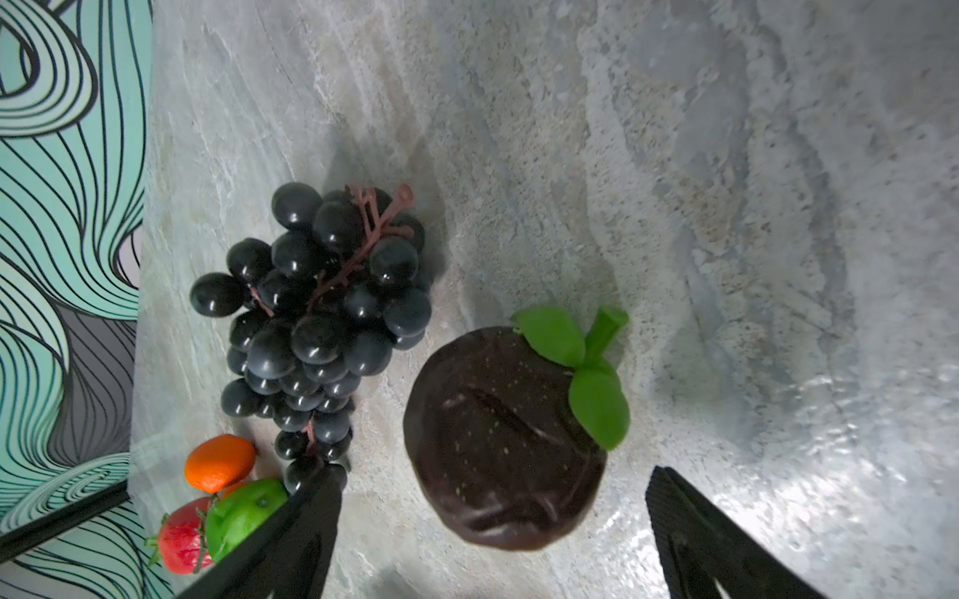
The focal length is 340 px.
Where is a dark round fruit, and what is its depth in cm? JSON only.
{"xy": [218, 290], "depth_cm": 13.8}
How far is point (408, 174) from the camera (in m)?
0.148
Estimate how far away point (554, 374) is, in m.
0.088
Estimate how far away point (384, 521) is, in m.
0.206
